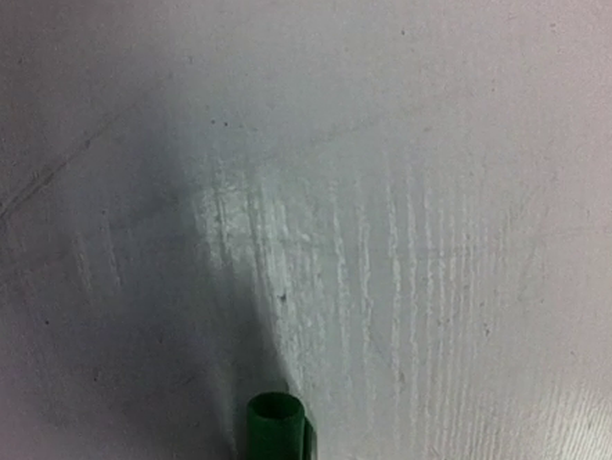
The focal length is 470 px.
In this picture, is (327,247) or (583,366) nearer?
(327,247)

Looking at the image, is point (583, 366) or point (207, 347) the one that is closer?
point (207, 347)

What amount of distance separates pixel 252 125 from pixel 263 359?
0.043 metres

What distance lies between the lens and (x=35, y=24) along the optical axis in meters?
0.060

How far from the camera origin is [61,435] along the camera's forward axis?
76 mm

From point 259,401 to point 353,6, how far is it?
0.249 ft

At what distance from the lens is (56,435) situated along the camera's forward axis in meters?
0.076

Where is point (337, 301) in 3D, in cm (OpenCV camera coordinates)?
(0.6, 1.4, 9.0)

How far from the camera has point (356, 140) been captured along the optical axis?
0.274 ft

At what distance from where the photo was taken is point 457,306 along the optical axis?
0.101m

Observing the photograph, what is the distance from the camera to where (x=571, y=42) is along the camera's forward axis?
3.80 inches

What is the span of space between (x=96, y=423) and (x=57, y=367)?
1.4 centimetres

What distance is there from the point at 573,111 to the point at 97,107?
10.5 centimetres

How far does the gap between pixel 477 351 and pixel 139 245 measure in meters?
0.081

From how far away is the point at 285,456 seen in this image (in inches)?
3.27

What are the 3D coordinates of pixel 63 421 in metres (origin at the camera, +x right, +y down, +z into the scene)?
(-0.046, 0.036, 0.076)

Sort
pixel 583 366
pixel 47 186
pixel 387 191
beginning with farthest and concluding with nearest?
pixel 583 366
pixel 387 191
pixel 47 186

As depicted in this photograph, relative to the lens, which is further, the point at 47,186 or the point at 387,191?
the point at 387,191

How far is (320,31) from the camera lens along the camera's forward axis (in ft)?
0.250

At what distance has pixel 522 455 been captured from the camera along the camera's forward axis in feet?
0.423

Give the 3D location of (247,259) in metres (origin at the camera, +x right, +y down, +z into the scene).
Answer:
(-0.010, 0.005, 0.082)

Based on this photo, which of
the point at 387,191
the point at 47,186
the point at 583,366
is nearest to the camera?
the point at 47,186
